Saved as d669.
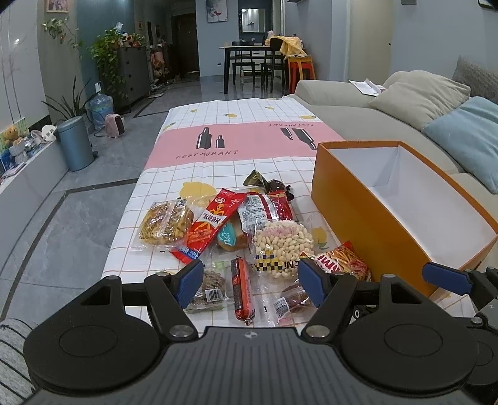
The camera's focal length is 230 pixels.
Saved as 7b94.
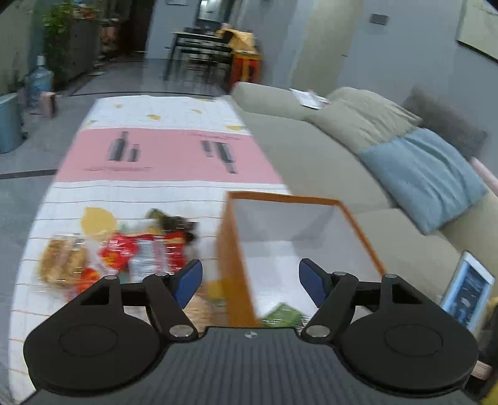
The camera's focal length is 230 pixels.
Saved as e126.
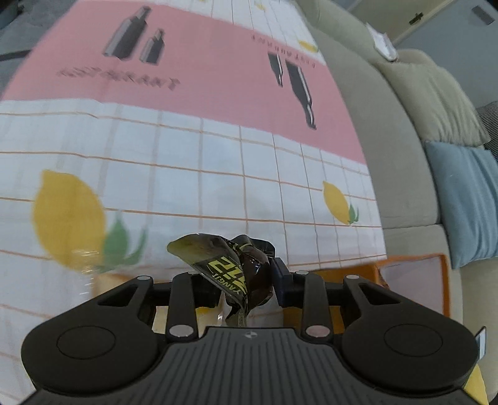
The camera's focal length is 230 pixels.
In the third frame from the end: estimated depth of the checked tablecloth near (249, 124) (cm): 76.8
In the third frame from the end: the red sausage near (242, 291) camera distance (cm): 26.6
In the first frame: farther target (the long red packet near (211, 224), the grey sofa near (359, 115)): grey sofa
